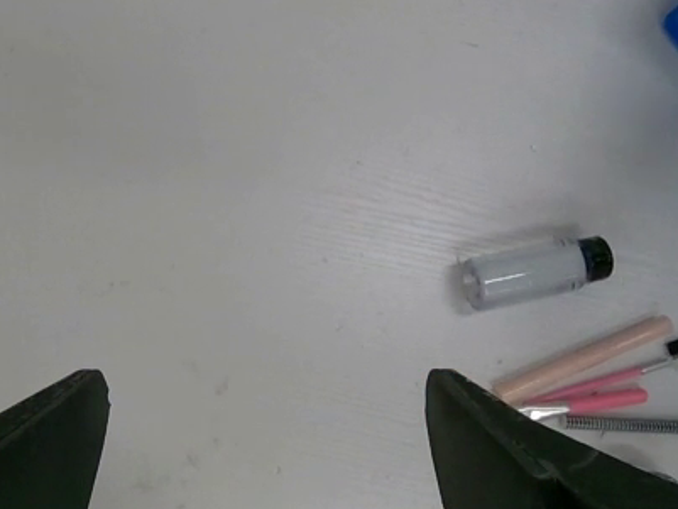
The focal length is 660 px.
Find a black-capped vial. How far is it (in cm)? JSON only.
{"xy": [562, 266], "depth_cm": 41.7}
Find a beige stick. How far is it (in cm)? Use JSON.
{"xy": [546, 376], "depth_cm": 43.9}
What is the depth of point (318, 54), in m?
0.441
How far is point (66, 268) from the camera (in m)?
0.424
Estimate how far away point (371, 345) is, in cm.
43.7
